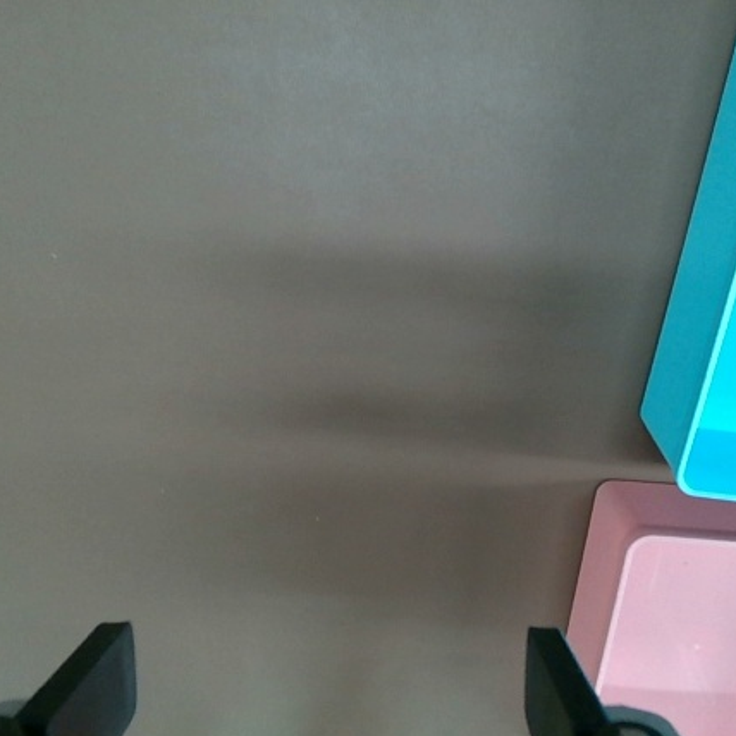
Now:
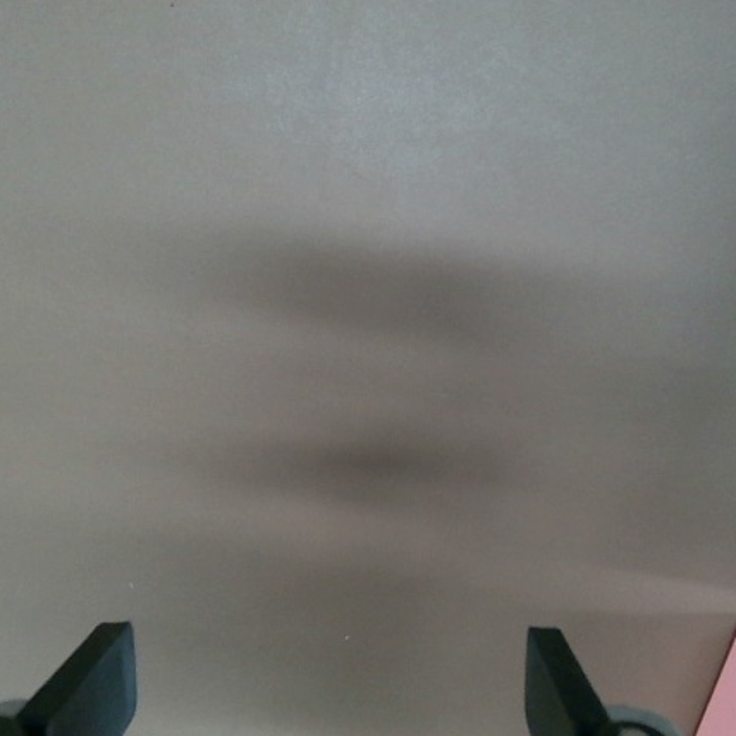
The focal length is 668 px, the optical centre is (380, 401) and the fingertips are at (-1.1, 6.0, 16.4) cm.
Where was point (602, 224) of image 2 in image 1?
[458, 212]
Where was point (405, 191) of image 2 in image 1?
[322, 200]
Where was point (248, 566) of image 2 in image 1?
[245, 476]
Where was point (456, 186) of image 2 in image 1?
[356, 193]
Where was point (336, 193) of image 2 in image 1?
[277, 205]
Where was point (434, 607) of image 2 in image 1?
[382, 494]
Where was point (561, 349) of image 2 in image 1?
[444, 304]
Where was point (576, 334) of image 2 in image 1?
[453, 293]
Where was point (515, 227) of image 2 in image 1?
[399, 219]
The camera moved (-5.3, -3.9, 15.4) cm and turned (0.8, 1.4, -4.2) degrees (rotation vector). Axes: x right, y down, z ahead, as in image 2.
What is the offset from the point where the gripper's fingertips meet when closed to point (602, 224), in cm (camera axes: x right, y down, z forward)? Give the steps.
In image 1: (458, 212)
Lens distortion: small
Corrected for the turn = (458, 212) rotated by (-0.8, -1.4, 4.2) degrees = (454, 228)
Parallax in x = 454 - 602 = -148 px
Pixels from centre = 454 - 380 = 74 px
Depth = (focal length * move right - pixels from centre * move ahead) / parallax = (668 * (-5.3) - 74 * 15.4) / (-148) = (-3540.4 - 1139.6) / (-148) = -4680 / (-148) = 31.6 cm
Right of the camera = (x - centre x) * depth / focal length = (602 - 380) * 31.6 / 668 = 10.5 cm
Down from the camera = (y - centre y) * depth / focal length = (224 - 401) * 31.6 / 668 = -8.4 cm
Offset = (right, down, depth) - fingertips = (10.5, -8.4, 31.6) - (-1.1, 6.0, 16.4) = (11.6, -14.4, 15.2) cm
Would closing now pinch that exact spot? no
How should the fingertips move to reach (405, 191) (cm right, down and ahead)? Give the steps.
In image 1: (322, 200)
Lens distortion: small
Corrected for the turn = (322, 200) rotated by (-0.8, -1.4, 4.2) degrees = (320, 205)
Parallax in x = 320 - 405 = -85 px
Pixels from centre = 320 - 380 = -60 px
Depth = (focal length * move right - pixels from centre * move ahead) / parallax = (668 * (-5.3) - (-60) * 15.4) / (-85) = (-3540.4 - (-924)) / (-85) = -2616.4 / (-85) = 30.8 cm
Right of the camera = (x - centre x) * depth / focal length = (405 - 380) * 30.8 / 668 = 1.2 cm
Down from the camera = (y - centre y) * depth / focal length = (191 - 401) * 30.8 / 668 = -9.7 cm
Offset = (right, down, depth) - fingertips = (1.2, -9.7, 30.8) - (-1.1, 6.0, 16.4) = (2.3, -15.7, 14.4) cm
Would closing now pinch that exact spot? no
